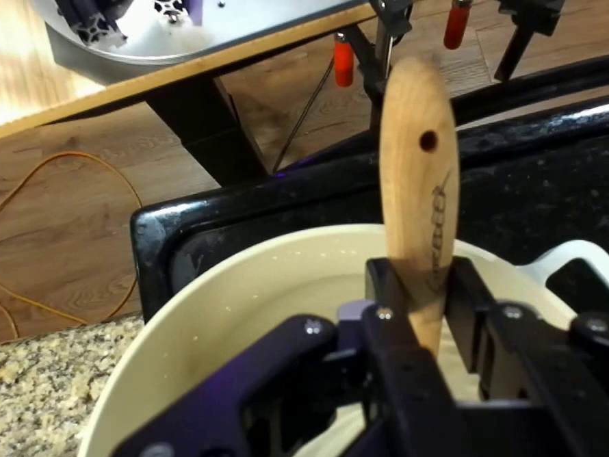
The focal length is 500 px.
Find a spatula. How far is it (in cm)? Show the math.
Location: (419, 177)
Edges: (382, 205), (459, 205)
Size in pixels = 459 - 382 = 77 px
Actual size ≈ 2.4 cm
Depth = focal length × actual size / size in pixels = 500 × 2.4 / 77 = 15.6 cm
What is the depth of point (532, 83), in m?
0.432
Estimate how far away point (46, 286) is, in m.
1.303
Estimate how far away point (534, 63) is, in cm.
133.9
